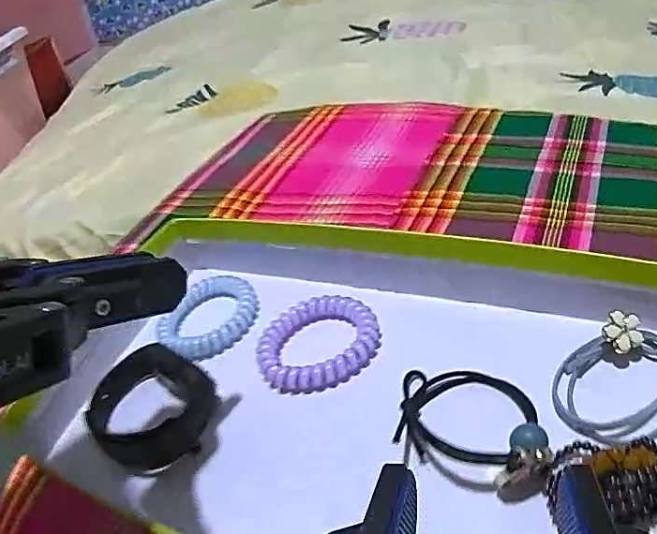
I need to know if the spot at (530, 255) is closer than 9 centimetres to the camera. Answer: No.
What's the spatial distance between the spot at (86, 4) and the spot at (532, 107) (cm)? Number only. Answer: 132.1
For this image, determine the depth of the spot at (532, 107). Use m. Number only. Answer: 0.559
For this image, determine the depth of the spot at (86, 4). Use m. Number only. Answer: 1.362
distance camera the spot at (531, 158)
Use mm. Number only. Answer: 339
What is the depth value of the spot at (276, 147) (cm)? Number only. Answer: 42.9
